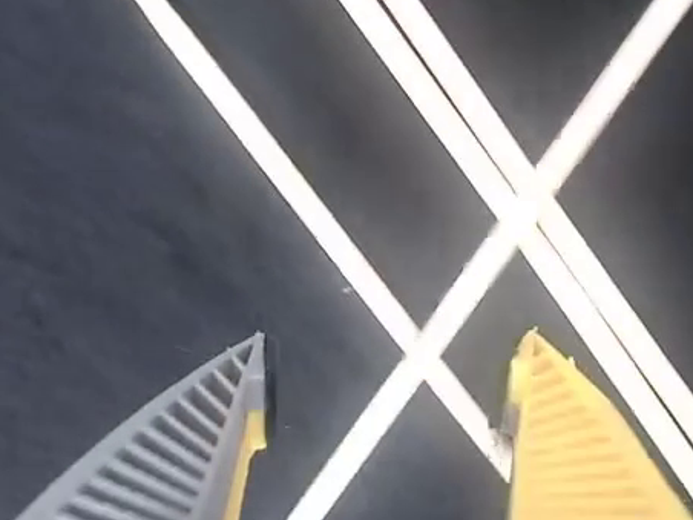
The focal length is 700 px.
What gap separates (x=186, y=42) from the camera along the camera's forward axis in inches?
5.98

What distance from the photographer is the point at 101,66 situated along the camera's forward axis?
0.16 m

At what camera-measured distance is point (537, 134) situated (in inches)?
5.64

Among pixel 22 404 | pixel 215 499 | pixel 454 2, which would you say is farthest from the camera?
pixel 22 404

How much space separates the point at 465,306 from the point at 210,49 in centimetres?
7.8

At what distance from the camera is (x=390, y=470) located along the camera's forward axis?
161mm

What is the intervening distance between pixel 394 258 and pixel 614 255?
0.149ft

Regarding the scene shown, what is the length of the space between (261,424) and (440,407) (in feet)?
0.18

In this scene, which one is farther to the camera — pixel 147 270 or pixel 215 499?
pixel 147 270

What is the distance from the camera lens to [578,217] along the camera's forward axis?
145mm

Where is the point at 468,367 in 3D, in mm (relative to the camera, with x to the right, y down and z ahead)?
(27, 24, 154)

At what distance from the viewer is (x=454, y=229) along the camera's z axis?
0.15 metres

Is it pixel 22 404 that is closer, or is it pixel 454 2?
pixel 454 2

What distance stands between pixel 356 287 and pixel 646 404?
0.07 metres

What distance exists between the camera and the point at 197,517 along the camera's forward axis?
0.282 ft

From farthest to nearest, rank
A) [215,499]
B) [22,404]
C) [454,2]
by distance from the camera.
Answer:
[22,404] > [454,2] > [215,499]

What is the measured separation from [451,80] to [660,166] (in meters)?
0.04

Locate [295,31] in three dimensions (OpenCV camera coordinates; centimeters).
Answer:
(-1.1, -4.9, 14.8)

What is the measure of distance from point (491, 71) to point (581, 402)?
0.07m

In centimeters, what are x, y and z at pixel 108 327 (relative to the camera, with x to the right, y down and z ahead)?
(-5.7, 1.6, 16.7)

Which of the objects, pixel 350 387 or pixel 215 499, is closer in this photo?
pixel 215 499

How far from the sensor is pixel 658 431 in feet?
0.49

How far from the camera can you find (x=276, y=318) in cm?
15.9
